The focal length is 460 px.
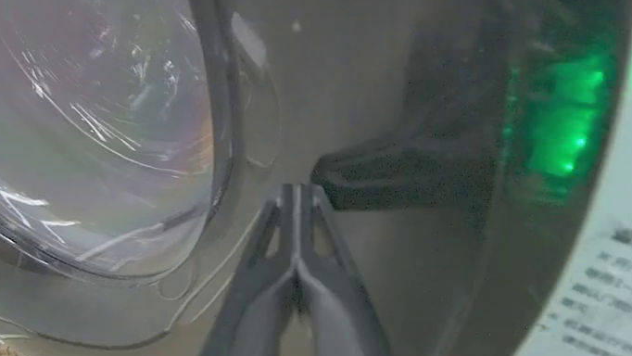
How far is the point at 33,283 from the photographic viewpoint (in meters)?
0.27

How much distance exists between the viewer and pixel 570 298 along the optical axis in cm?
13.3

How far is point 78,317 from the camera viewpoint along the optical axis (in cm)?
25.5

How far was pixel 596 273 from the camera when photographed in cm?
12.5

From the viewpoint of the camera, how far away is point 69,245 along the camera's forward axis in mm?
277

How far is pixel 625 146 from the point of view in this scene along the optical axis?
10.5 cm

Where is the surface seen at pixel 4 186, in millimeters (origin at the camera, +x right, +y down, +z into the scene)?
(-214, 6, 297)

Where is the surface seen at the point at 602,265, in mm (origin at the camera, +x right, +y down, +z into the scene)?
(76, 23, 123)

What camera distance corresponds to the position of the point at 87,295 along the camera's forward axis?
25.8 cm

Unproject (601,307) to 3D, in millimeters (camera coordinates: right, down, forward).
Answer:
(80, 36, 130)

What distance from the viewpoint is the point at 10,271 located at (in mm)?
277

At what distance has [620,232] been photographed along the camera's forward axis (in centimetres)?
11.6
